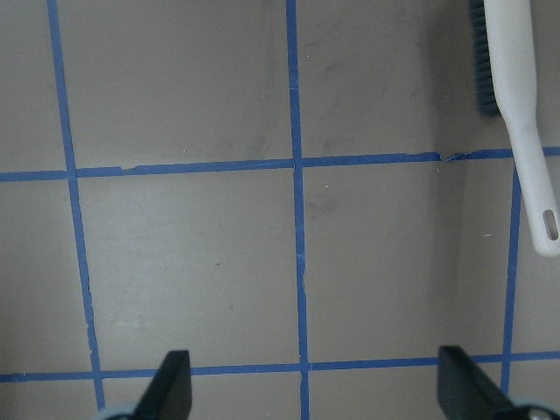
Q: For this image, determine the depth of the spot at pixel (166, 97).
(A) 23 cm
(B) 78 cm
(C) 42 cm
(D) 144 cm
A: (C) 42 cm
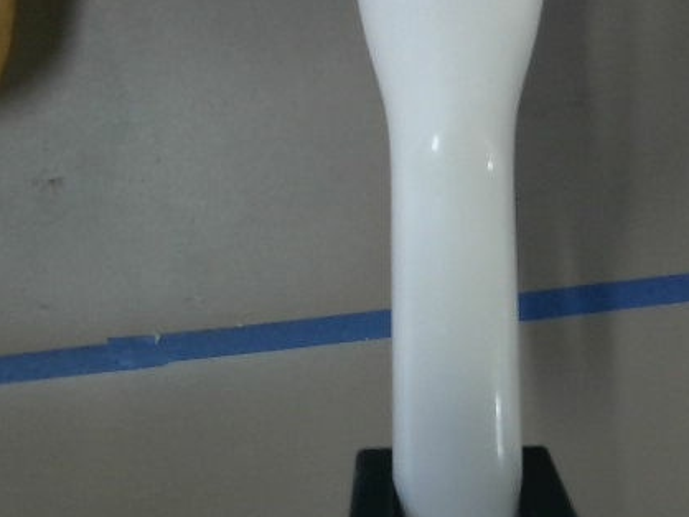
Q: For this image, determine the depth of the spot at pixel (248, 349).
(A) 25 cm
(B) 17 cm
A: (A) 25 cm
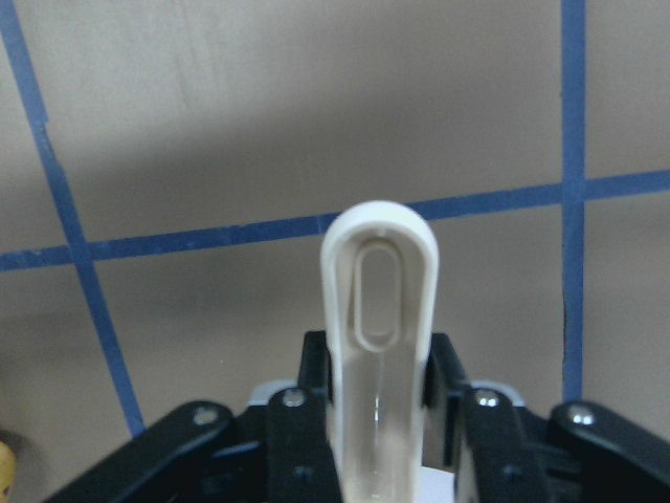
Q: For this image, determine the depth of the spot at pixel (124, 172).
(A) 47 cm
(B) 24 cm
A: (B) 24 cm
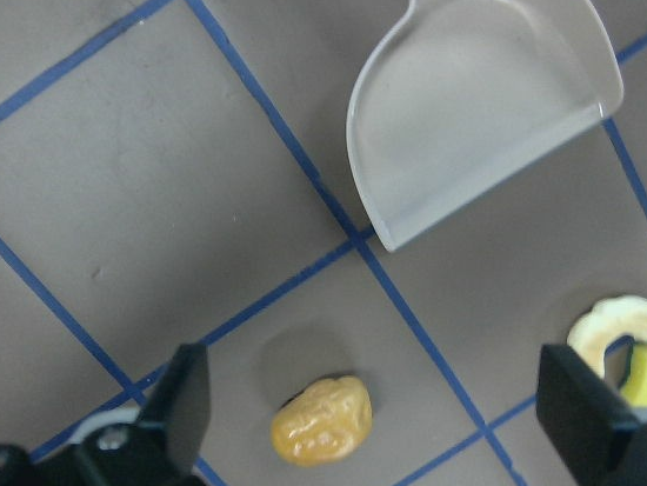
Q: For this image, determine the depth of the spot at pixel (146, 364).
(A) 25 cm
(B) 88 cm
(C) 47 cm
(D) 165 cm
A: (C) 47 cm
